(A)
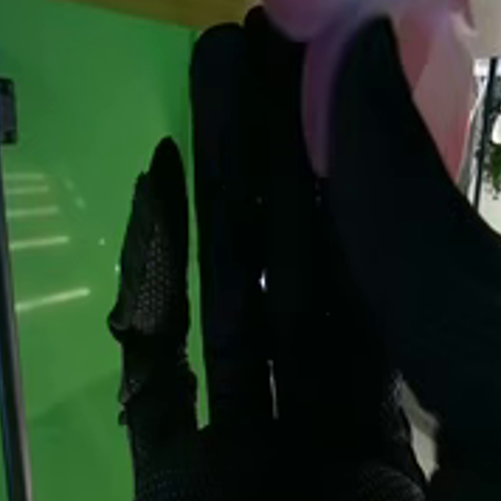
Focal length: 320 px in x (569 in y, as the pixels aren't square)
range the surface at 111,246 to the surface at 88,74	329 millimetres
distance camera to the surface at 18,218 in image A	986 millimetres
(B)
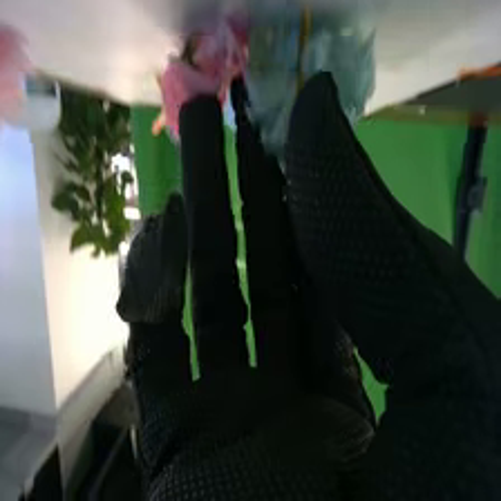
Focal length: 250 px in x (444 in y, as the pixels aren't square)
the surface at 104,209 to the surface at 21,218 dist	764 millimetres
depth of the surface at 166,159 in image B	1379 millimetres
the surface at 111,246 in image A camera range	1167 millimetres
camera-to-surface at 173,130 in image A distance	1265 millimetres
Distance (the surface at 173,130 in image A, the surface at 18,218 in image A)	523 millimetres
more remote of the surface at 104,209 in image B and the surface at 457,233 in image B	the surface at 104,209 in image B
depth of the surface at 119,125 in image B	2958 millimetres
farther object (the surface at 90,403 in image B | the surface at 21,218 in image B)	the surface at 90,403 in image B
